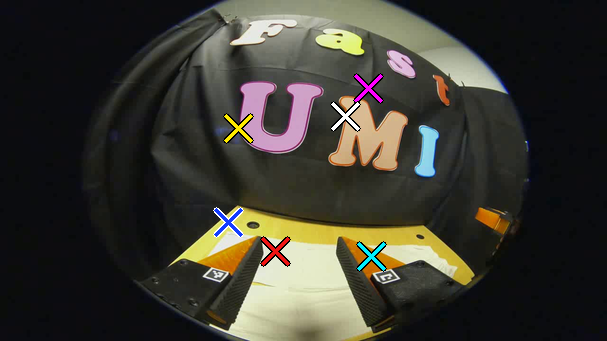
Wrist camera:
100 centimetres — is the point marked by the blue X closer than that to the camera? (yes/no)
Yes.
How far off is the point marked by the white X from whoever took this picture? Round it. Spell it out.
Forty-seven centimetres.
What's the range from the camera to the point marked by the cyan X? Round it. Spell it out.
Nine centimetres.
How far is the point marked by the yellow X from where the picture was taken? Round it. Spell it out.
Fifty centimetres.
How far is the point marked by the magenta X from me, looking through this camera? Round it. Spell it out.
Forty-three centimetres.
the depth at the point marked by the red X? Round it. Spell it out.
Forty-one centimetres.
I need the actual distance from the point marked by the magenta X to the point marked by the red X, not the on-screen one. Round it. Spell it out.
Seventy centimetres.
